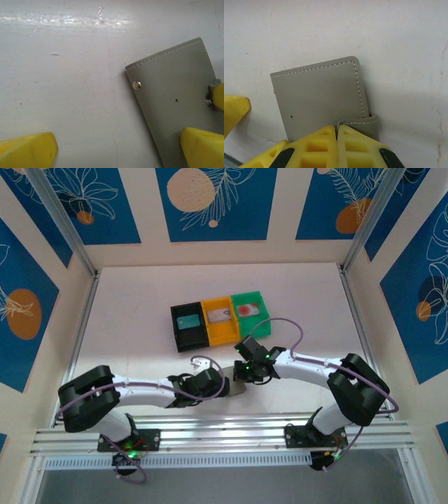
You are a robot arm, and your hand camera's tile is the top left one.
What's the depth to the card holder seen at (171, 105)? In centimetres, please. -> Approx. 9.7cm.
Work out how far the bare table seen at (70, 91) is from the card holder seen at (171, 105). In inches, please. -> Approx. 2.8in.
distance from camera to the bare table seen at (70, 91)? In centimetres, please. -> Approx. 9.5cm.
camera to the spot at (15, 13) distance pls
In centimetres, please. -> Approx. 8.9cm.
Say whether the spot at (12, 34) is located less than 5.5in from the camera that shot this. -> Yes.
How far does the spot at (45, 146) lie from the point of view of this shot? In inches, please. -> Approx. 3.3in.
